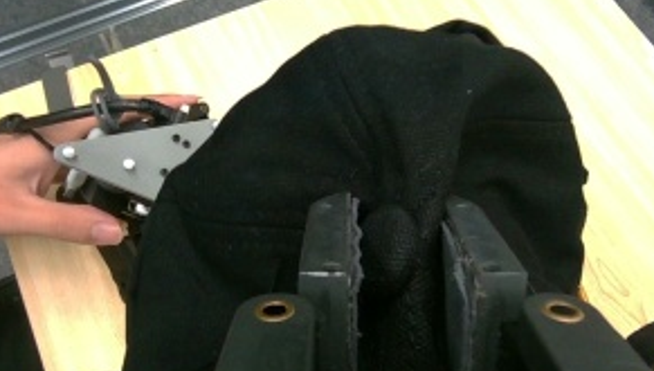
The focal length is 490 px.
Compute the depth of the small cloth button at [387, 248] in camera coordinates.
3.6 in.
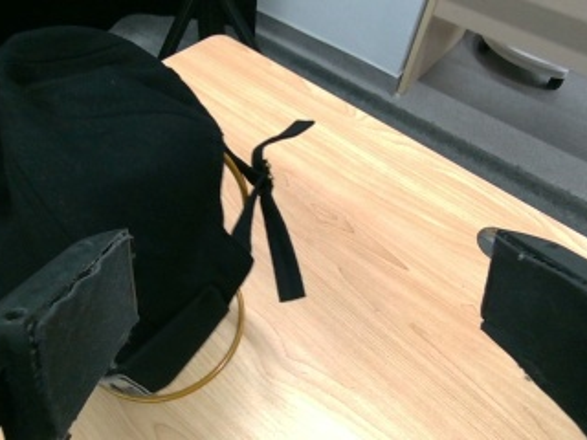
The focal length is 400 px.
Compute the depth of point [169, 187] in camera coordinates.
6.8 in.
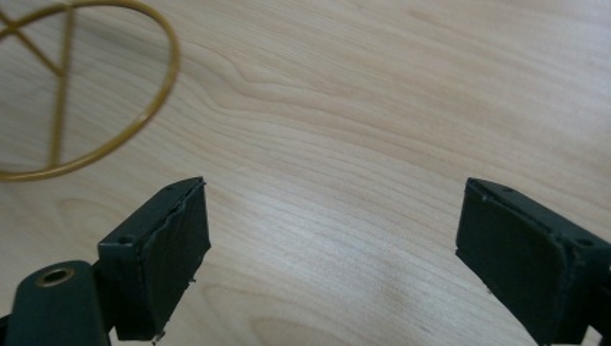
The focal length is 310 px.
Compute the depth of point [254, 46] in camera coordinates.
8.5 in.
